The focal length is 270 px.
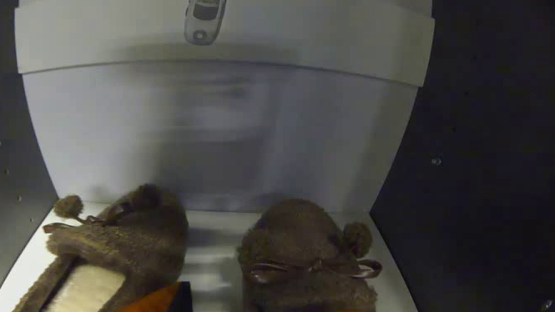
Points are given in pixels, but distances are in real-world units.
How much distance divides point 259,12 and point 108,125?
0.523 ft

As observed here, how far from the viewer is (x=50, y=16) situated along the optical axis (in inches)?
5.18

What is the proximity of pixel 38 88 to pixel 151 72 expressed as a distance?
0.362ft

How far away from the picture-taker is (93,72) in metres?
0.17

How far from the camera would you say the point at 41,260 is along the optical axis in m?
0.15

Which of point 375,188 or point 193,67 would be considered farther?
point 375,188

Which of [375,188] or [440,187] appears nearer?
[440,187]

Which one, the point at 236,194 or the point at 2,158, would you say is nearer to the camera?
the point at 2,158

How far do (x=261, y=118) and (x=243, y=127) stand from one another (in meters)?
0.02

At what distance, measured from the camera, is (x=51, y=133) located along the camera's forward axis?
18.8 centimetres

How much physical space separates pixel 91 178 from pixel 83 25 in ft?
0.55

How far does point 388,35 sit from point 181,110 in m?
0.18

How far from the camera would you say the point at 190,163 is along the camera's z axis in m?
0.23

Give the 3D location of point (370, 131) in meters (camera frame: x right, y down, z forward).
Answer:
(0.084, -0.026, 0.236)

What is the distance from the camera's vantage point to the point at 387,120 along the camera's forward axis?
0.23 m

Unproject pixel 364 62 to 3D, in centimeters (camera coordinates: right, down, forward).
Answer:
(7.1, -8.5, 20.1)

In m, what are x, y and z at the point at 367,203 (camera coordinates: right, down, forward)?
(0.101, 0.058, 0.287)

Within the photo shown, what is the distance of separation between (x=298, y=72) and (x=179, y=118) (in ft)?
0.33

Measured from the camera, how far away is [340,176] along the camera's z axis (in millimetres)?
261

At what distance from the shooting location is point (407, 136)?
0.24 m

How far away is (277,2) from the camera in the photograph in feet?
0.55
